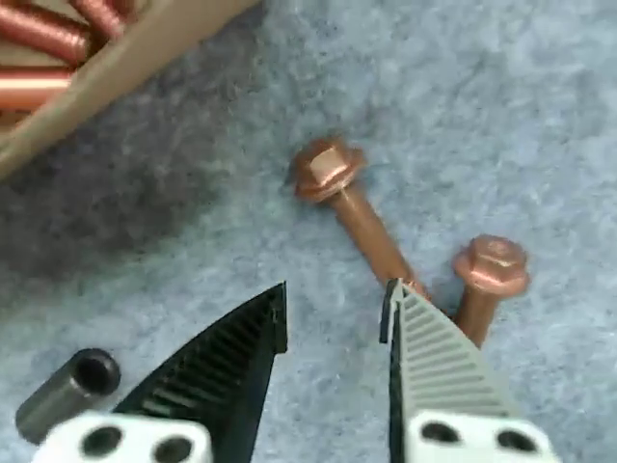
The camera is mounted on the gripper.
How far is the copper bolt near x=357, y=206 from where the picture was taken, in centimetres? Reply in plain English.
The z-distance from the camera to the copper bolt near x=357, y=206 is 11.8 centimetres.

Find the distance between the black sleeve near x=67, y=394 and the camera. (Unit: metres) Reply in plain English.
From the viewpoint of this photo, the black sleeve near x=67, y=394 is 0.137 metres away.

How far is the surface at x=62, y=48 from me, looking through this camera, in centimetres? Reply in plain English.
From where the picture was taken, the surface at x=62, y=48 is about 9.8 centimetres away.

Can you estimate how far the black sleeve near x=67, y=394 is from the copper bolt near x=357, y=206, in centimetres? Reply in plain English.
The real-world distance between the copper bolt near x=357, y=206 and the black sleeve near x=67, y=394 is approximately 10.7 centimetres.

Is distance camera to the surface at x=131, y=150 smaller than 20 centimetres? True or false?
True.

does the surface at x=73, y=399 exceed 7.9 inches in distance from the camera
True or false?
False.

